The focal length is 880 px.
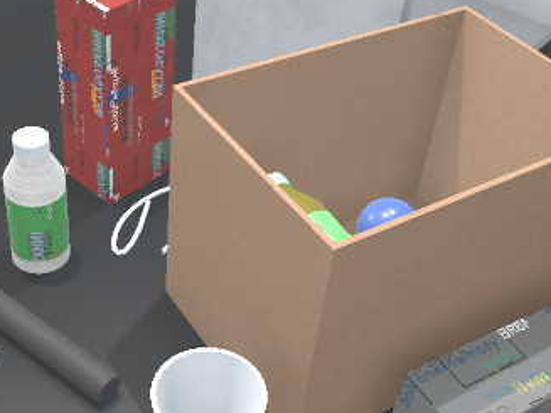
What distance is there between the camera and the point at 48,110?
3.229 ft

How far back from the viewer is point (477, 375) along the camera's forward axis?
66.8 cm

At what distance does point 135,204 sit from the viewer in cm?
87.1

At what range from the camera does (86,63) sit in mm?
787

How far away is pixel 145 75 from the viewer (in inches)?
32.10
